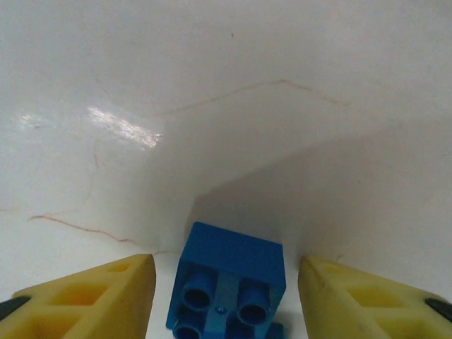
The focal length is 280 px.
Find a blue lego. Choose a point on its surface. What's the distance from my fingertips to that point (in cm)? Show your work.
Where the fingertips would meet: pixel (228, 268), depth: about 9.4 cm
Blue lego: pixel (229, 287), depth: about 8.0 cm
Ahead = object depth - fingertip depth = 8.0 - 9.4 = -1.4 cm
Right of the fingertips: about 0.0 cm
Down from the fingertips: about 0.1 cm
Straight-line distance = sqrt(ahead^2 + right^2 + down^2) = sqrt((-1.4)^2 + 0.0^2 + 0.1^2) = 1.4 cm
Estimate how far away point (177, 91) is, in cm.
7.9
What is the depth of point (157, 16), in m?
0.07
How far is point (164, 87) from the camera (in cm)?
7.9
